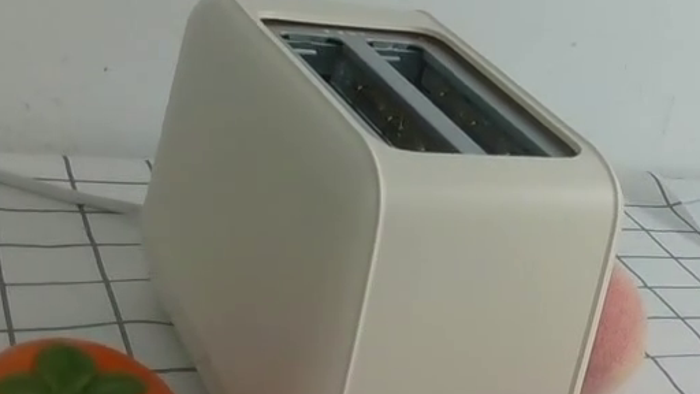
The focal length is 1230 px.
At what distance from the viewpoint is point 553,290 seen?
475 millimetres

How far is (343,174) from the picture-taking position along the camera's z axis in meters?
0.443

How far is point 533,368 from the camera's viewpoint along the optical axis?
1.599 feet

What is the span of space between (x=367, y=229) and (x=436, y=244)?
0.028 meters

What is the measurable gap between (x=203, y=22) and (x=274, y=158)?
0.111m

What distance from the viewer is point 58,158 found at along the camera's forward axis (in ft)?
2.471

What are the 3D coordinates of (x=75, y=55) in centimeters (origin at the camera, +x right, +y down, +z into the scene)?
(-16.5, -8.7, 78.1)

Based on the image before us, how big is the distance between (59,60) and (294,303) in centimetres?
36.8

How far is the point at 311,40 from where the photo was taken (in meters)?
0.567

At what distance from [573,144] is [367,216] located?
10.7 centimetres

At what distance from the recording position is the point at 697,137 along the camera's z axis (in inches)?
39.14

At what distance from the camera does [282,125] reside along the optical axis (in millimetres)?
491

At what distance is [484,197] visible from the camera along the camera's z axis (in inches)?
17.48

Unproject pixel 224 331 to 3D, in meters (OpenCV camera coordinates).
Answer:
(-0.050, 0.055, 0.524)

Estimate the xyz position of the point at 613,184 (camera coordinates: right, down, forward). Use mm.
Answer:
(103, -5, 477)

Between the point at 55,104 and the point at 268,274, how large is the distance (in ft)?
1.131

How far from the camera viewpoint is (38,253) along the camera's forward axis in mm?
645

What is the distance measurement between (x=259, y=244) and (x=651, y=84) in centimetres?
53.5
